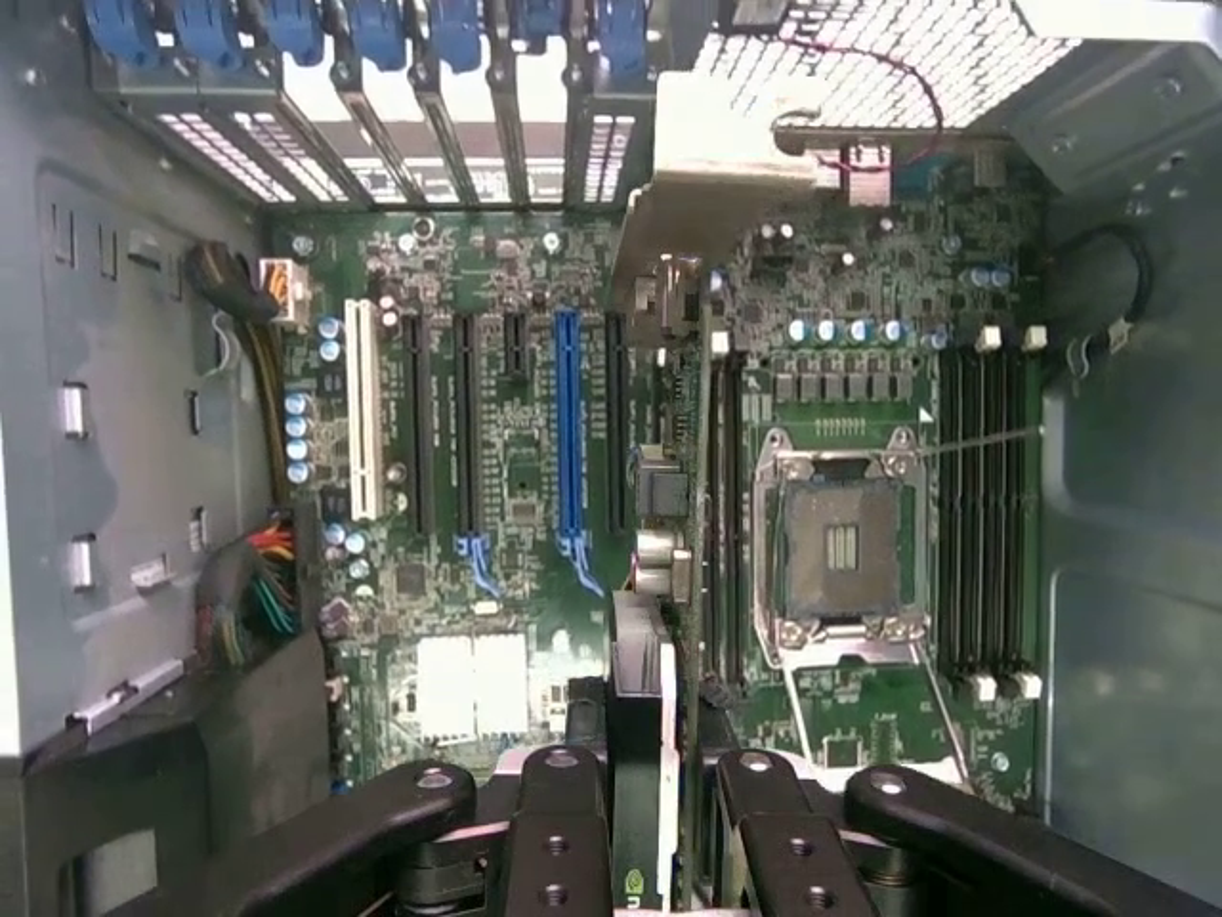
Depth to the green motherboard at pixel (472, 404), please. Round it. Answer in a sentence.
The camera is 12 in from the green motherboard at pixel (472, 404).
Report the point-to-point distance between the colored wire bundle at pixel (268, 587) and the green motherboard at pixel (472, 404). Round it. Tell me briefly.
4 in or so.
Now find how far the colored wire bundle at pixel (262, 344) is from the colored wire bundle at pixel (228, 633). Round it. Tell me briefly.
Roughly 4 in.
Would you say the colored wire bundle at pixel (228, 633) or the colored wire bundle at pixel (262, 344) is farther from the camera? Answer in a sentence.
I'd go with the colored wire bundle at pixel (262, 344).
